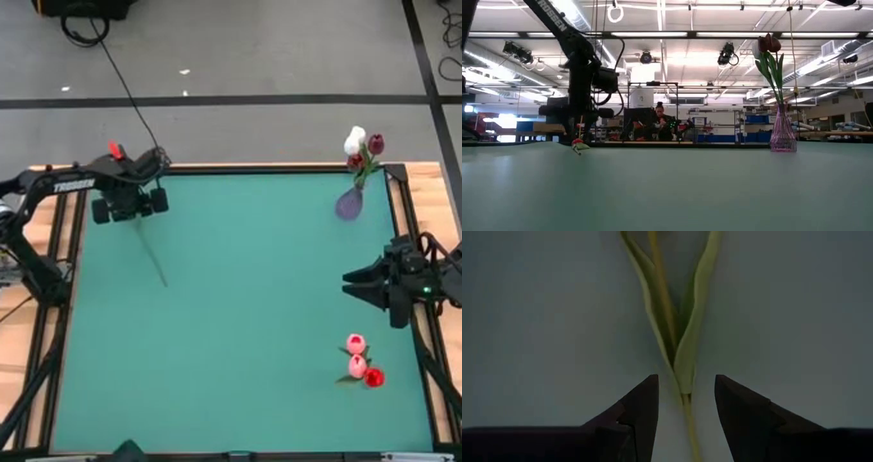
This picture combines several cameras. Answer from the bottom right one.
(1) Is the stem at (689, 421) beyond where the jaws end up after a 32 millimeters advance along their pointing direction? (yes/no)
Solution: No.
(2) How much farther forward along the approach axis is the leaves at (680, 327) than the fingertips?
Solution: 2.7 centimeters.
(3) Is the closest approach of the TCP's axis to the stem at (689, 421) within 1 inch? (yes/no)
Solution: No.
